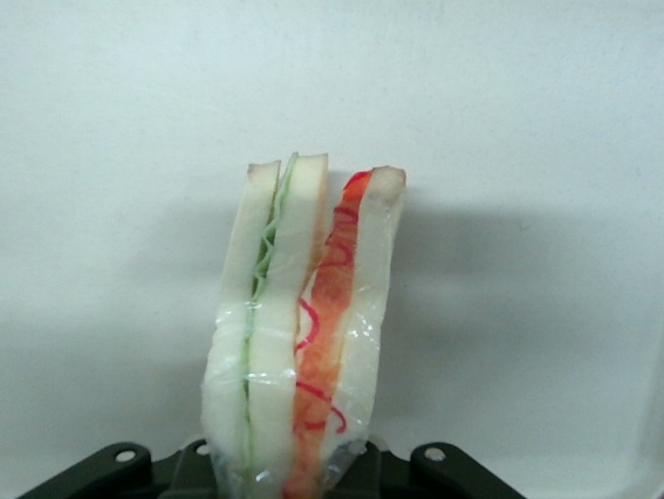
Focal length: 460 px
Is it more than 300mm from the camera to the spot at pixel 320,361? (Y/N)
N.
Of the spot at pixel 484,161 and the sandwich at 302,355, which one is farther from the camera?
spot at pixel 484,161
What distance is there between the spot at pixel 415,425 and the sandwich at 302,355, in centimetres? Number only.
14.0
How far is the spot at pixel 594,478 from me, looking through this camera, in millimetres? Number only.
236
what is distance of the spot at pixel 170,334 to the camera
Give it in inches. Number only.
8.1
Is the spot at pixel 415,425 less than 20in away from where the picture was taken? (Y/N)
Y.
